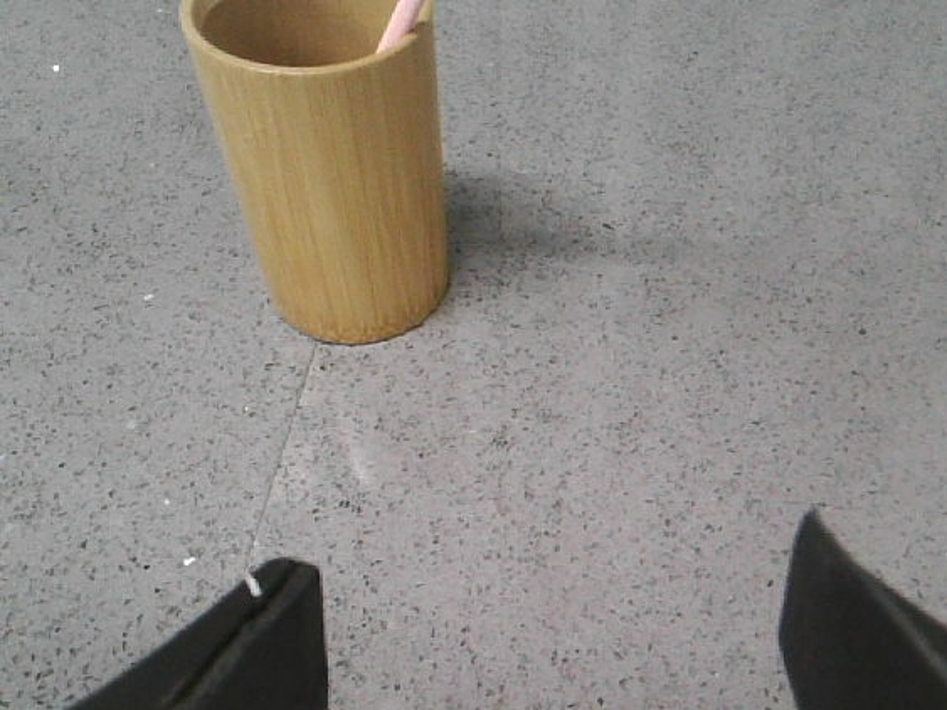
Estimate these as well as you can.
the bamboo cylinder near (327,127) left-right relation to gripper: Left.
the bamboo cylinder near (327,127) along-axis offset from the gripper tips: 0.183 m.
